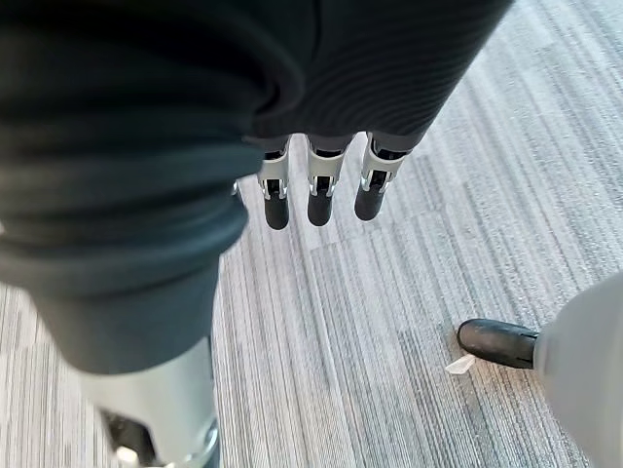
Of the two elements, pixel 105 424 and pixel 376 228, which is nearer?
pixel 105 424

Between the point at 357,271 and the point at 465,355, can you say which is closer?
the point at 465,355

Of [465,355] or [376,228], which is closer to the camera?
[465,355]

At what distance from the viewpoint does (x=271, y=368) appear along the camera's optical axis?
669 millimetres

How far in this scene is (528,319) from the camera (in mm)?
500

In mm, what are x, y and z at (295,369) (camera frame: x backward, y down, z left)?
(-644, 267, 20)

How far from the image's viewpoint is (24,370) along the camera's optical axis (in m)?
1.03

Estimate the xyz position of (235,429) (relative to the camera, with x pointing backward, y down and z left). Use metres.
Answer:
(-0.676, 0.418, 0.159)

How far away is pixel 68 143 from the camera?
65mm

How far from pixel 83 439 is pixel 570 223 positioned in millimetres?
1281

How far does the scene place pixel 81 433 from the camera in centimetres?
83.8

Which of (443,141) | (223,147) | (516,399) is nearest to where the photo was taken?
(223,147)

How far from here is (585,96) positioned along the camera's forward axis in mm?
541

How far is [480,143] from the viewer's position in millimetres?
578

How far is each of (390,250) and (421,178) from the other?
6.37 inches

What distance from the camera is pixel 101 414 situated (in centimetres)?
6.1

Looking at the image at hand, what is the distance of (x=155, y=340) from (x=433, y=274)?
0.59 meters

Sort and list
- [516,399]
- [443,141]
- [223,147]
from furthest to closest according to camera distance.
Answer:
[443,141], [516,399], [223,147]

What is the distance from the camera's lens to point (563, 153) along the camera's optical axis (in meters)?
0.53

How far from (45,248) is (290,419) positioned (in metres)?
0.67

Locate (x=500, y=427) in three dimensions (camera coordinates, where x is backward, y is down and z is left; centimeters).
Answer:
(-49.4, 30.4, -33.1)

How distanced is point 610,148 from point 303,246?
0.60 meters

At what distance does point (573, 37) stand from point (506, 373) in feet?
2.17
